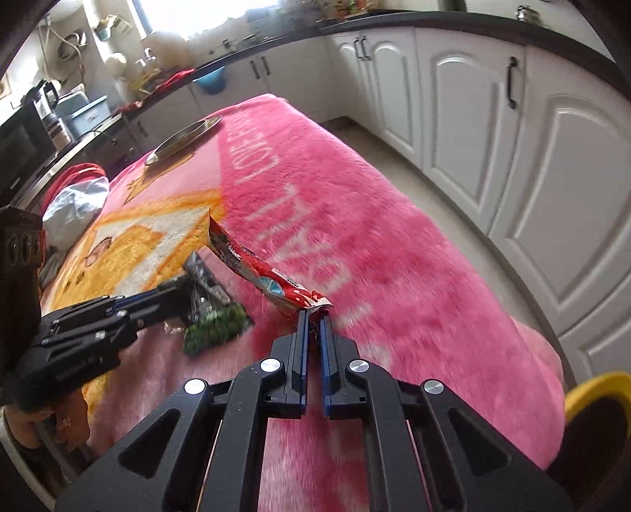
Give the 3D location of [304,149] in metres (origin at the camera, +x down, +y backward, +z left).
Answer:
(-0.121, -0.248, 0.010)

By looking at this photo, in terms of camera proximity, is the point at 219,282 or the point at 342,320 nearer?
the point at 342,320

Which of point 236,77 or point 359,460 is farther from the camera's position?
point 236,77

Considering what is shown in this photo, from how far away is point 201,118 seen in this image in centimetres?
114.2

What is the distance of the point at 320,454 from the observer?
84 mm

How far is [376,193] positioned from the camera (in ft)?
0.581

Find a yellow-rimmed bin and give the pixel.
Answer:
(595, 390)

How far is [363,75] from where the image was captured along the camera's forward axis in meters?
0.891

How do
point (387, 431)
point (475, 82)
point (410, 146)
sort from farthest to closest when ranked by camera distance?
point (410, 146) → point (475, 82) → point (387, 431)

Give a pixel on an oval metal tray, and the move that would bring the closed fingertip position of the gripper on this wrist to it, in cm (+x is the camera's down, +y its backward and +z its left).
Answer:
(209, 122), offset (-32.8, -29.4, 22.4)

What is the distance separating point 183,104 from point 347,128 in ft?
3.440

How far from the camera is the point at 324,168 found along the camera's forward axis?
0.703ft

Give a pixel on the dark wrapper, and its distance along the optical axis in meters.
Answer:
(217, 327), 0.132 meters

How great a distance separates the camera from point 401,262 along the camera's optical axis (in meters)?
0.136

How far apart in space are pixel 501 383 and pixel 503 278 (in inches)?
29.14

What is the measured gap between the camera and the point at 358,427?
0.090 meters

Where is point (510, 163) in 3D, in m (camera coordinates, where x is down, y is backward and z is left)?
(-0.234, -0.412, -0.481)

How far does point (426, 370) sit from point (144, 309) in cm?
16.4

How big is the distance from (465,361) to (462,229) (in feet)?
2.726

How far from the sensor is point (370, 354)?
11.0 centimetres
